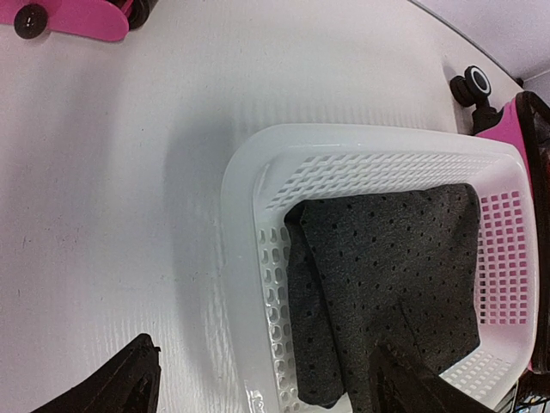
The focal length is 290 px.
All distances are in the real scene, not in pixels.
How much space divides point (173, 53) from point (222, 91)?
5.9cm

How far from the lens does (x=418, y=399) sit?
58mm

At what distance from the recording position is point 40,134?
7.17 inches

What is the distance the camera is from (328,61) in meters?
0.293

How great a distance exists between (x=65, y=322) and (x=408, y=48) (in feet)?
1.678

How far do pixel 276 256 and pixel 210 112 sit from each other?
0.130m

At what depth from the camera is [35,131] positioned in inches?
7.11

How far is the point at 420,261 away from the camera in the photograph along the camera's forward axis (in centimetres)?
25.2

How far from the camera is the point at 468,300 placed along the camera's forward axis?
26.1cm

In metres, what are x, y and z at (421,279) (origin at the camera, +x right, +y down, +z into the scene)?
(0.149, 0.075, 0.252)

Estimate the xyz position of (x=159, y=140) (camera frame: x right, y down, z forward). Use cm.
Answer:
(-8.5, -4.8, 21.8)

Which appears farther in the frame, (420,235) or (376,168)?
(420,235)

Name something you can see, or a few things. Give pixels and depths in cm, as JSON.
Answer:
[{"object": "dark dotted cloth", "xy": [395, 268], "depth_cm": 23.8}]

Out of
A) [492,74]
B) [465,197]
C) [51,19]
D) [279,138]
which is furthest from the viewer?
[492,74]

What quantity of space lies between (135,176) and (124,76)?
0.090m

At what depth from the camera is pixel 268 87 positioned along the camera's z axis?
0.260 meters

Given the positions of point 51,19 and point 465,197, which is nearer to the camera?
point 51,19

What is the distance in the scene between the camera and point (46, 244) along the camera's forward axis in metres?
0.175
